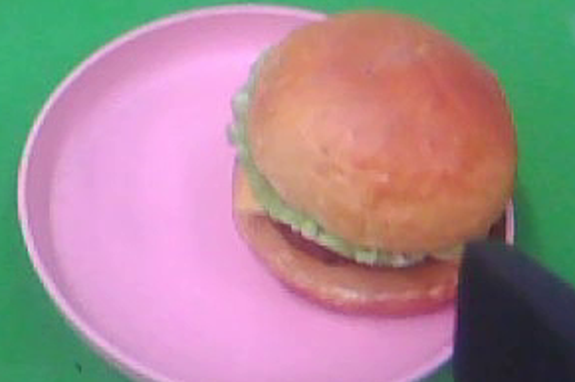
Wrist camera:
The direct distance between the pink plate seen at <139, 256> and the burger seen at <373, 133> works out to 130 mm.
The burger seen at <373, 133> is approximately 100 mm in width.
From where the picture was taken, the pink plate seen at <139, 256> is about 421 mm away.
